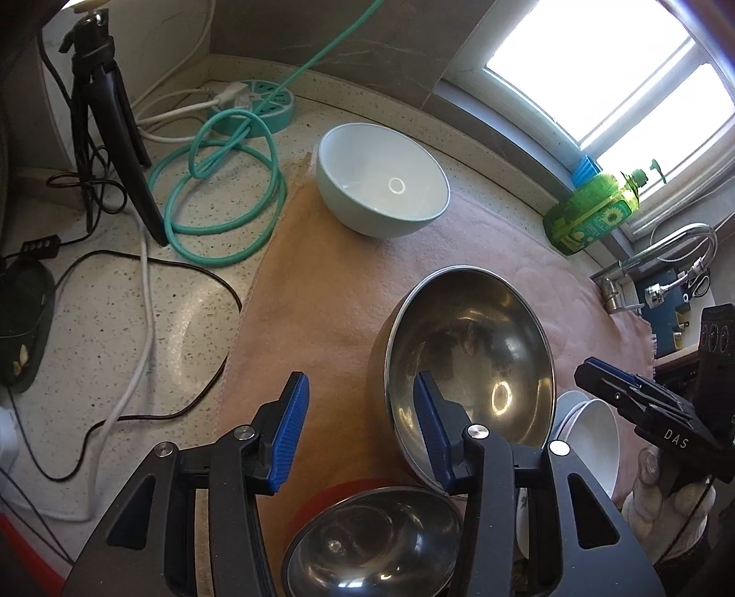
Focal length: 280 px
Prompt: Tell me which of the spot at (510, 305) and the spot at (378, 282) sits nearer to the lens.
Response: the spot at (510, 305)

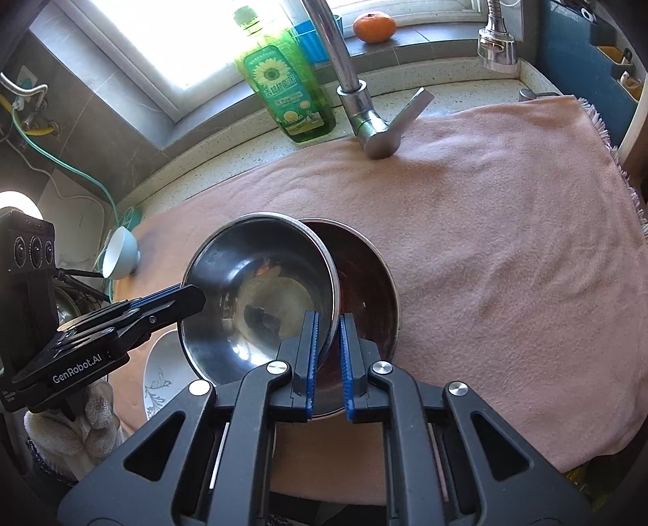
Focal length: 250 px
Prompt: Tell me which of the spot at (265, 99) and the spot at (271, 137) sits nearer to the lens.
Response: the spot at (265, 99)

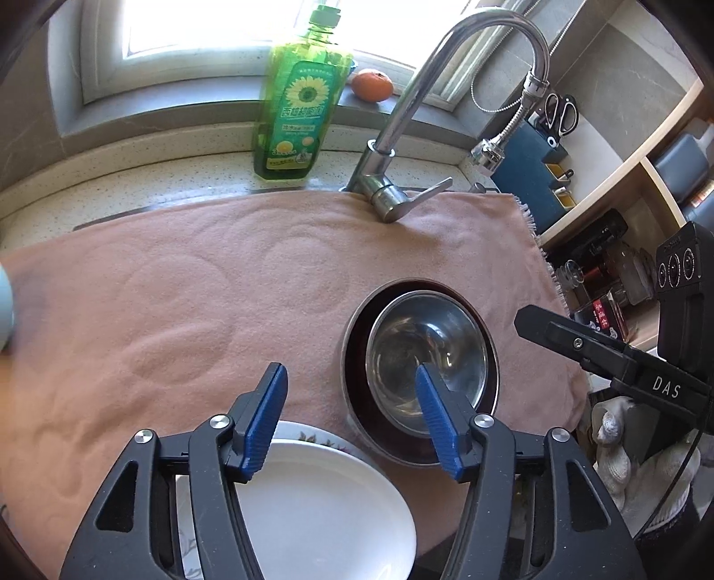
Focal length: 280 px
Prompt: Tell me which of the spot at (321, 138) and the spot at (397, 158) sits nearer to the lens.
Response: the spot at (321, 138)

